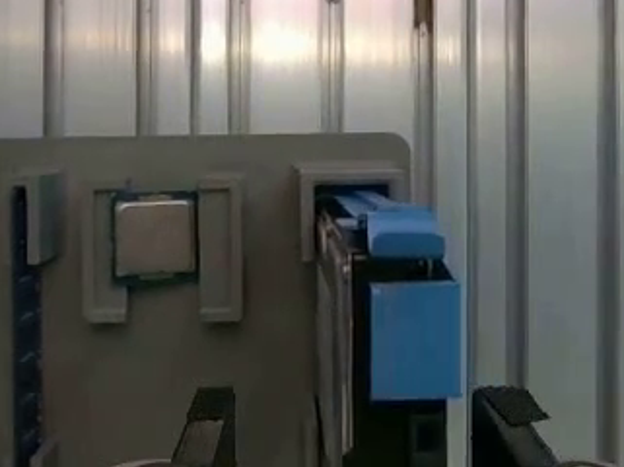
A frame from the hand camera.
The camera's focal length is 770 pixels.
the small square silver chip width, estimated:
3.3 cm
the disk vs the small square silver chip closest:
The disk
